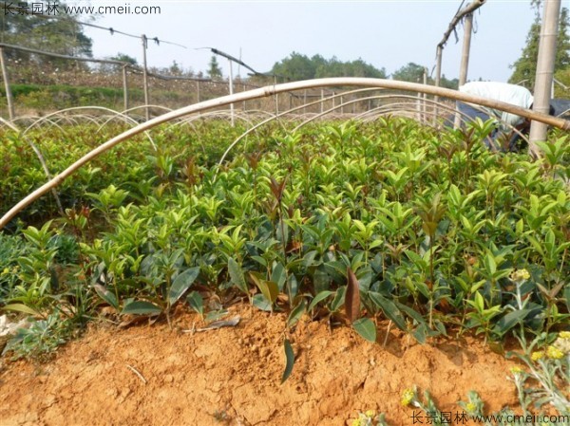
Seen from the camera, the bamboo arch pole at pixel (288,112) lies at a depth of 2.80 meters.
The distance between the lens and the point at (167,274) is 2.22 meters.
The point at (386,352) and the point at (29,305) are 1.42 meters apart.
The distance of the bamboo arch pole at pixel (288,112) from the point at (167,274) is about 1.07 meters.
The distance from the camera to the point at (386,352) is 2.10 meters.
